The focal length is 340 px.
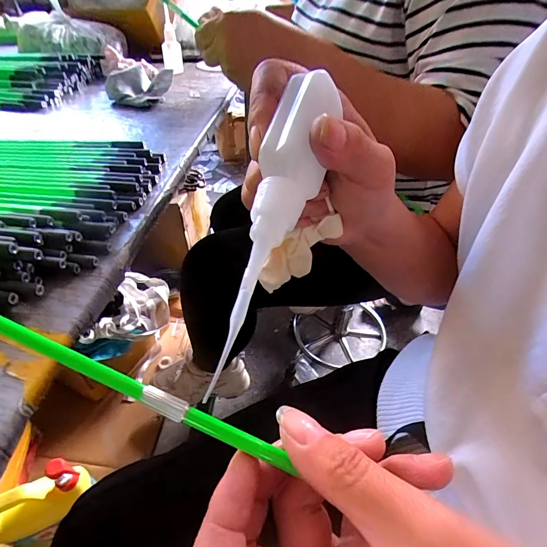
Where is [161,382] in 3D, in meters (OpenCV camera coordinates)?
(-0.261, 0.256, 0.796)

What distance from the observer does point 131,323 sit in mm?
833

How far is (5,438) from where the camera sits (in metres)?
0.185

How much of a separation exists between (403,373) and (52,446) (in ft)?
2.649

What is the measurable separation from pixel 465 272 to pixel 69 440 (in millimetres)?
908

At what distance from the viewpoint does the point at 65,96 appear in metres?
0.576

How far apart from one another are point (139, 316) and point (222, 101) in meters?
0.556

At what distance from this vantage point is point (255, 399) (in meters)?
1.037

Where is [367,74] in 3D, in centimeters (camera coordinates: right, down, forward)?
(11.7, -24.7, 42.4)

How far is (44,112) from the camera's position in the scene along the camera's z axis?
1.776ft

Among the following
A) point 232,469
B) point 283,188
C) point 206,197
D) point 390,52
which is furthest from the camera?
point 206,197

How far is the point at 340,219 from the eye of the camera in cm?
20.8

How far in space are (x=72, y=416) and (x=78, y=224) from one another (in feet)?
2.344

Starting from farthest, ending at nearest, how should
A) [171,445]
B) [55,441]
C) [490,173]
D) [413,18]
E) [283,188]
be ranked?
[171,445] → [55,441] → [413,18] → [490,173] → [283,188]

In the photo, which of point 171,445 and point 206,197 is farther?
point 206,197

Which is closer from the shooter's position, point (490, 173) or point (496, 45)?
point (490, 173)

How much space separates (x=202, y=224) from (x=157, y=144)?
0.805 m

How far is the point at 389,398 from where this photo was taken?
13.68 inches

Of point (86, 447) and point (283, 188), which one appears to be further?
point (86, 447)

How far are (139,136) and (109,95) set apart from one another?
0.482ft

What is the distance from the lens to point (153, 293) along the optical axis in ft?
3.017

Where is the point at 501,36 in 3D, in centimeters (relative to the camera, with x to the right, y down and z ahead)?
(22.1, -22.9, 32.9)

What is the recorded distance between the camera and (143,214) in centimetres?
33.4
